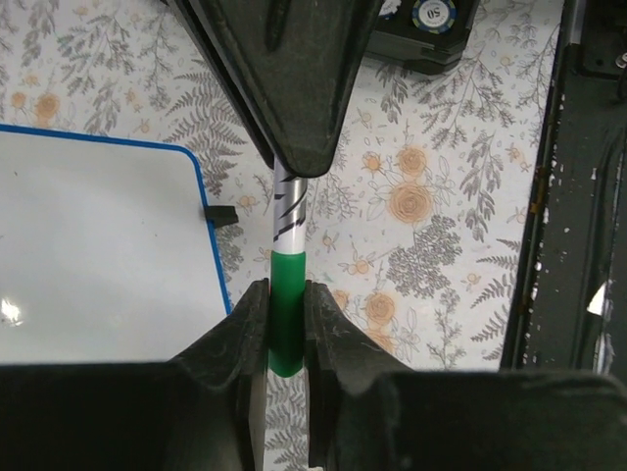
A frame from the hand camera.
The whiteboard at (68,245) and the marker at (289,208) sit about 9.9 in from each other.
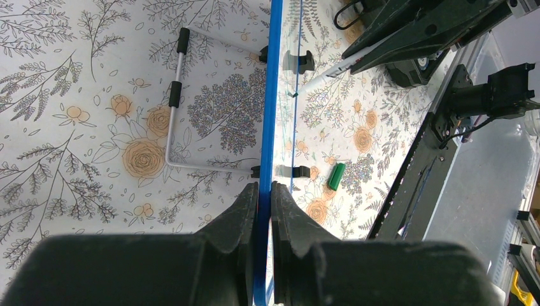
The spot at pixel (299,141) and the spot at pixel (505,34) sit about 29.2 in from each other.
